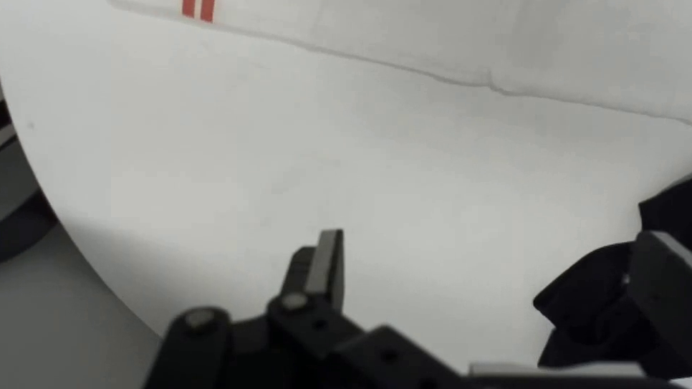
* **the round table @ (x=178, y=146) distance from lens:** 50.9 centimetres
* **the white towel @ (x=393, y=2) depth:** 43.5 centimetres
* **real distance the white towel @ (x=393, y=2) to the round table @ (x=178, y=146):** 23.9 centimetres
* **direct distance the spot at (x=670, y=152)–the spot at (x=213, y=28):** 44.0 centimetres
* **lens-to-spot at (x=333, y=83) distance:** 47.2 centimetres
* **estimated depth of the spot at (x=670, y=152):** 48.8 centimetres
